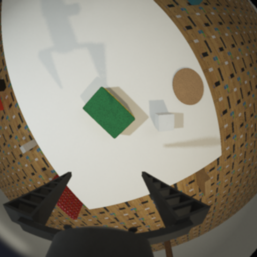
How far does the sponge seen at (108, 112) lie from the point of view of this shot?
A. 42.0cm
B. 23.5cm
B.
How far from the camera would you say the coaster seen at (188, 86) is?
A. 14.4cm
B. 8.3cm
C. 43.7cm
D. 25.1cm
D.
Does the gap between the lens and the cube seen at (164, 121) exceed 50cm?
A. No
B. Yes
A.
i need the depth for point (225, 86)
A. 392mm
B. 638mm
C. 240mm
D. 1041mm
D.
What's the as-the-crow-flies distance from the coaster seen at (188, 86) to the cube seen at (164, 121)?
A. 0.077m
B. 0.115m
B.
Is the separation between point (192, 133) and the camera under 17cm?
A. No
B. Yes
A.
